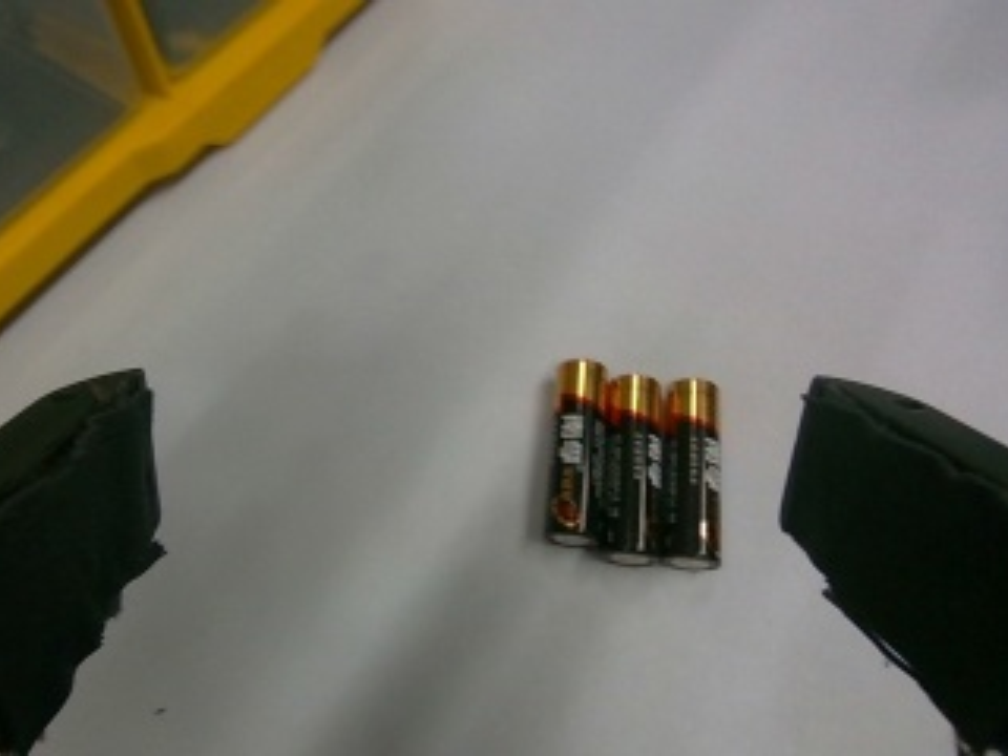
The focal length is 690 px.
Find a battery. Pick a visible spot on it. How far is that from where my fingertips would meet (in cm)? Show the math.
Where the fingertips would meet: at (464, 424), depth ≈ 11.4 cm
Battery: at (581, 376), depth ≈ 18.7 cm
Ahead = object depth − fingertip depth = 18.7 − 11.4 = 7.3 cm
Right of the fingertips ≈ 3.8 cm
Down from the fingertips ≈ -0.8 cm
Distance = √(ahead² + right² + down²) = √(7.3² + 3.8² + (-0.8)²) = 8.3 cm
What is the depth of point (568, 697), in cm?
16.2
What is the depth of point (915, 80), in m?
0.248
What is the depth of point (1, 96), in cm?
17.4
